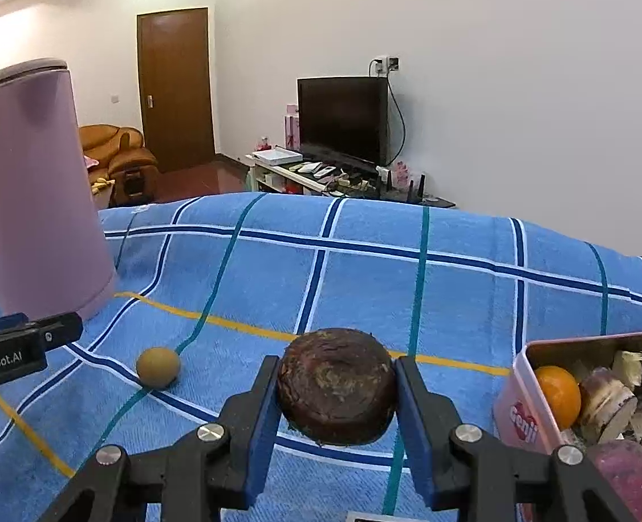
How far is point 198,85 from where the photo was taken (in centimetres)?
379.3

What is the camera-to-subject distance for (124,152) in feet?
9.927

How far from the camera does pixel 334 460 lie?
158mm

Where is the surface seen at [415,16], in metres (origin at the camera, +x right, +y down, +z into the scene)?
(0.432, -1.164, 1.322)

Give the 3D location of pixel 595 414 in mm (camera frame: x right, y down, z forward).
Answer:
(151, 83, 135)

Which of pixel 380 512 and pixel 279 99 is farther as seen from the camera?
pixel 279 99

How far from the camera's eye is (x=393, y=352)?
22.5cm

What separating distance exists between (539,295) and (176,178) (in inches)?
162.23

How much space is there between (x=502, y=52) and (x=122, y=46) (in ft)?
13.205

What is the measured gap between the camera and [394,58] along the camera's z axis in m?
1.522

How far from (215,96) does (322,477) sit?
181.41 inches

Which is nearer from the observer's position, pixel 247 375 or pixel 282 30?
pixel 247 375

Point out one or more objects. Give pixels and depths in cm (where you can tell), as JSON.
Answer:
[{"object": "tall pink kettle", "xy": [29, 190]}, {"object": "pink tin", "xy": [523, 409], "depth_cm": 14.3}, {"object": "dark brown round fruit", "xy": [336, 387], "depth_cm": 10.2}, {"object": "blue checked cloth", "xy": [446, 282], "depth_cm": 24.6}, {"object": "small tan round fruit", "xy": [158, 367], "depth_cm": 19.3}]

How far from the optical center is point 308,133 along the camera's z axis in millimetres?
2103

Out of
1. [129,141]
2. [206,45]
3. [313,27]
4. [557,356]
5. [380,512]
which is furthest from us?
[206,45]

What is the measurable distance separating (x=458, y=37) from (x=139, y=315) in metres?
1.546

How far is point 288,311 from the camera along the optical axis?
0.839 ft

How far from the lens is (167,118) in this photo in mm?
3761
